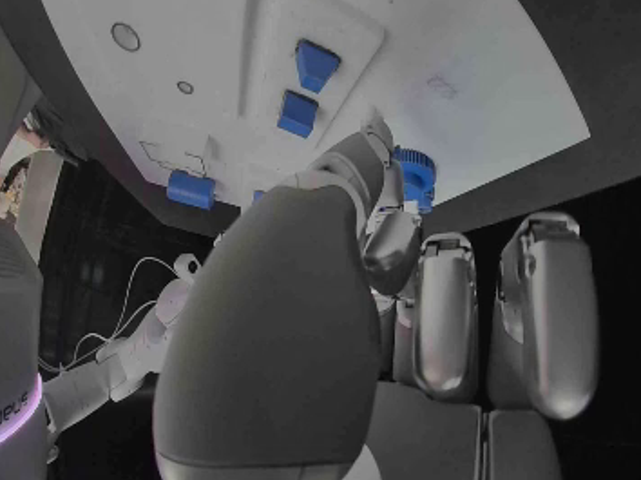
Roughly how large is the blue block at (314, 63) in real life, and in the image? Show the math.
True span ≈ 2.0 cm
Opposite edges: (302, 87), (322, 48)
Apparent span = √((322 − 302)² + (87 − 48)²) = 44 px
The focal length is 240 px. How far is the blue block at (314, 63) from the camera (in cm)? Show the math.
Distance from the camera = focal length × true span ÷ apparent span = 240 × 2.0 ÷ 44 = 10.9 cm
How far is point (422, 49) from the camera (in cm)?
11.3
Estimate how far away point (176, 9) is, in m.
0.086
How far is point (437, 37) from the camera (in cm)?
10.4
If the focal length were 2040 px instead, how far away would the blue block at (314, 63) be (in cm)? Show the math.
Distance from the camera = focal length × true span ÷ apparent span = 2040 × 2.0 ÷ 44 = 92.7 cm
